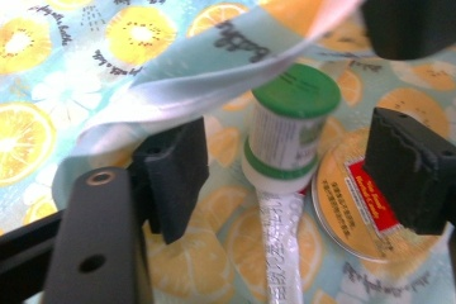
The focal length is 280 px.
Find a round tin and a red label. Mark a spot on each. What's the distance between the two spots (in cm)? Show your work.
Round tin: at (360, 224), depth ≈ 13.8 cm
Red label: at (381, 212), depth ≈ 13.9 cm
Gap across the image ≈ 1.3 cm
Depth gap = 13.9 − 13.8 = 0.1 cm
Distance = √(gap across the image² + depth gap²) = √(1.3² + 0.1²) = 1.3 cm
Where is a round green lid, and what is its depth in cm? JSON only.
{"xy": [300, 95], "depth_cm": 11.8}
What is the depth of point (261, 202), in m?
0.145
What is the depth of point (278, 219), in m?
0.139
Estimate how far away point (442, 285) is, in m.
0.147
